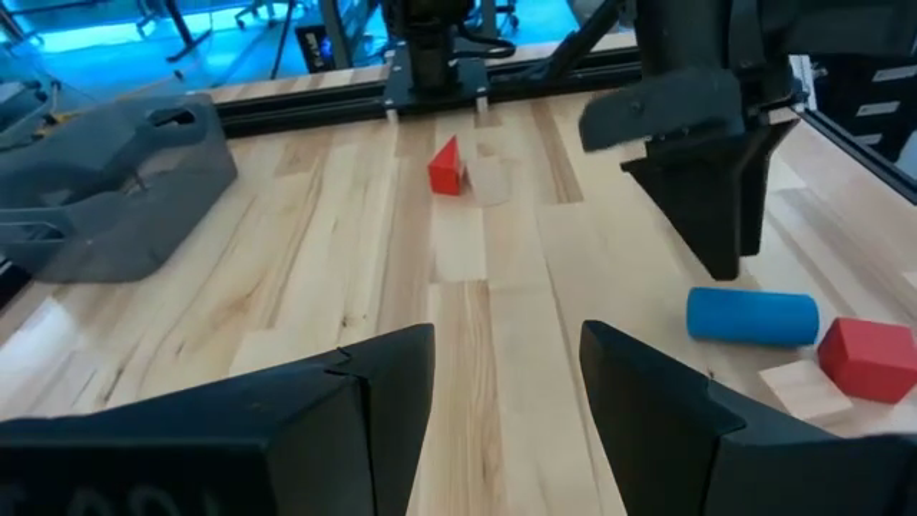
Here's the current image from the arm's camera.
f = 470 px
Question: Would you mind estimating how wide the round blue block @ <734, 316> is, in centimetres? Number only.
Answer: 3.0

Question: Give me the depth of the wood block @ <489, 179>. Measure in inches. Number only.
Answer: 17.1

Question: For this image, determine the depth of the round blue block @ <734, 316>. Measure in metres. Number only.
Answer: 0.263

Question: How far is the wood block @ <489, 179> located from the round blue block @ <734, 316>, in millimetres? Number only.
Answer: 240

